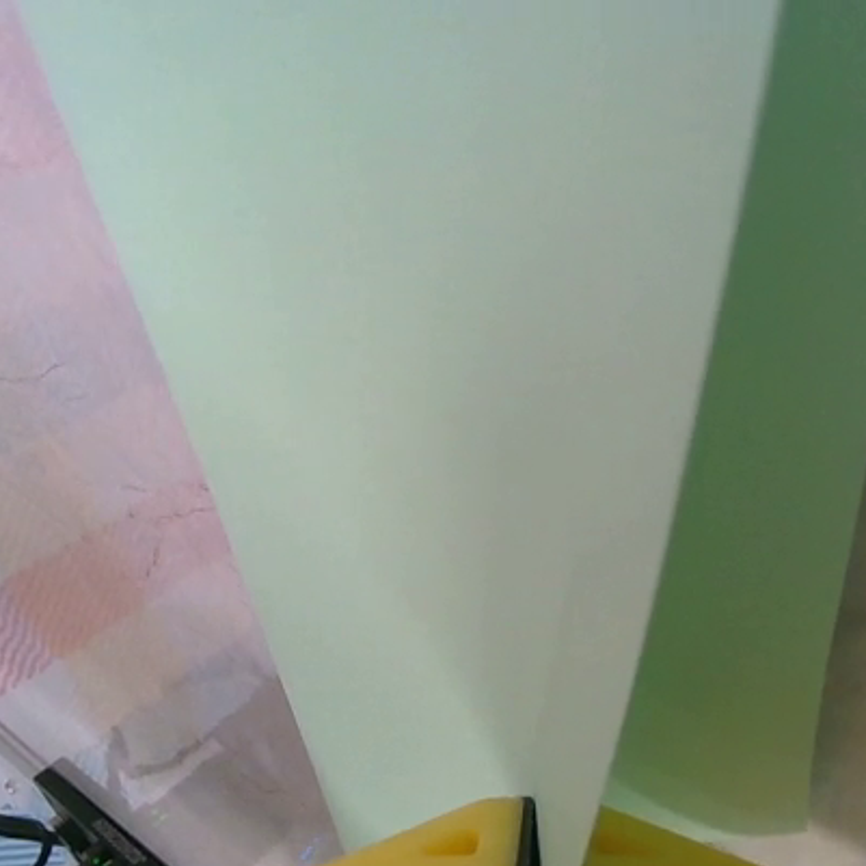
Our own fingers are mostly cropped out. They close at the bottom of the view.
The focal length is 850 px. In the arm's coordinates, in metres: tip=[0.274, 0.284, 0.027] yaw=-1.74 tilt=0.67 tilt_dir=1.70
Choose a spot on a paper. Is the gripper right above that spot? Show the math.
Paper: pixel (443, 389)
Spot straight below the gripper: (615, 744)
Offset right in the image ≈ -0.023 m
Offset up in the image ≈ 0.042 m
Image right, in the arm's axes = (cos(yaw), sin(yaw)) = (cos(-1.74), sin(-1.74)) = (-0.168, -0.986)
Image up, in the arm's axes = (-sin(yaw), cos(yaw)) = (0.986, -0.168)
Move = offset right × image right + offset up × image up = -0.023 × (-0.168, -0.986) + 0.042 × (0.986, -0.168) = (0.045, 0.016) m
Goal = tip + move = (0.274, 0.284) + (0.045, 0.016) = (0.319, 0.300) m
Distance to move = √(0.045² + 0.016²) = 0.048 m
Lined up (within 0.02 m)? 0.048 ≥ 0.02, so no
